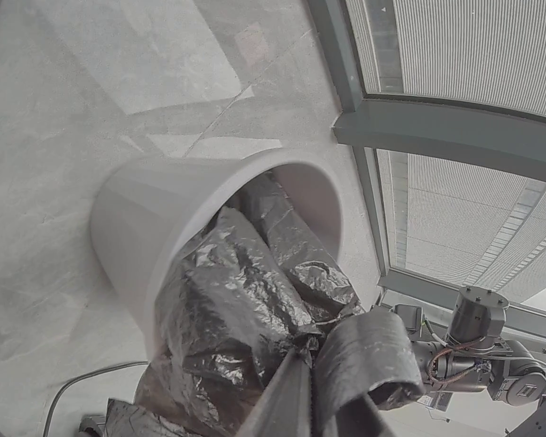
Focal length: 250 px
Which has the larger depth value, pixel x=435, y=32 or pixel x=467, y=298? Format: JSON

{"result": "pixel x=435, y=32"}

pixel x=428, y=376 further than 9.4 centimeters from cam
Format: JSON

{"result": true}

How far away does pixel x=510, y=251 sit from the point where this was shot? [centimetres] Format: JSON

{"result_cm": 82.3}

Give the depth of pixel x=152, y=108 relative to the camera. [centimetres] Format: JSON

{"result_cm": 30.0}

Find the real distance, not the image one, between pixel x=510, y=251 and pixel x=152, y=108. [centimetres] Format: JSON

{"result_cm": 140.2}

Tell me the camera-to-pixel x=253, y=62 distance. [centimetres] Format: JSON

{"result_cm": 40.1}

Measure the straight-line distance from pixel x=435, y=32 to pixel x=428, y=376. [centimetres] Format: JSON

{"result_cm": 66.7}

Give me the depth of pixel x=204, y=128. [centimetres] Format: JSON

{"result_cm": 37.2}

